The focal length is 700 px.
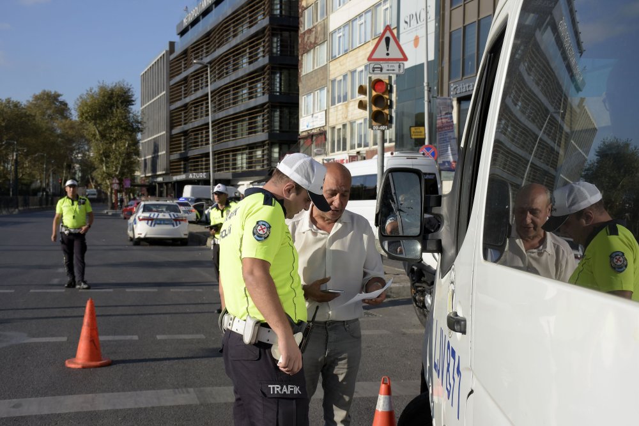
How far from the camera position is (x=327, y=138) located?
43844 millimetres

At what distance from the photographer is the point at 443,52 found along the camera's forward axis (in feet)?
104

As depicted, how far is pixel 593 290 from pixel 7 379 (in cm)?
599

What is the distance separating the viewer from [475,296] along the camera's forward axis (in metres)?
2.08

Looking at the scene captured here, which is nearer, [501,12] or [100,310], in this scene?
[501,12]

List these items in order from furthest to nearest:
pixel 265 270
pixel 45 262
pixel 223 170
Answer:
pixel 223 170 > pixel 45 262 > pixel 265 270

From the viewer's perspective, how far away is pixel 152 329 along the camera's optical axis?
877 cm

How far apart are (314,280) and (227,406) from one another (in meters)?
2.03

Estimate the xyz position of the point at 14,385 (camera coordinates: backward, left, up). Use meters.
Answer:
(-5.95, 2.59, -1.47)

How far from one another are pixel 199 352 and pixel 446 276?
505 cm

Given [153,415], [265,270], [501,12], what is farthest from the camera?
[153,415]

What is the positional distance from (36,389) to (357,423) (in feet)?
8.91

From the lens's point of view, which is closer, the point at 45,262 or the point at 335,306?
the point at 335,306

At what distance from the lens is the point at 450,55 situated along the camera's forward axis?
31.0m

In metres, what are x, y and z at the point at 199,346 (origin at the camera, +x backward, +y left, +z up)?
(-7.75, 1.33, -1.48)

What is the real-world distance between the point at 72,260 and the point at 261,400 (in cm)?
1016

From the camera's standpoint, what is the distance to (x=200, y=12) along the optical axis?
75.6 m

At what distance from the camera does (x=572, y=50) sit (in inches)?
65.2

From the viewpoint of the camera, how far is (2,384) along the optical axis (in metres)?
5.96

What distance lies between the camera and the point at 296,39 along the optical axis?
57094 mm

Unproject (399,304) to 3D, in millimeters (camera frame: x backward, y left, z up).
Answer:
(-11312, -1296, -1487)

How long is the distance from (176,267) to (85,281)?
4.36 meters
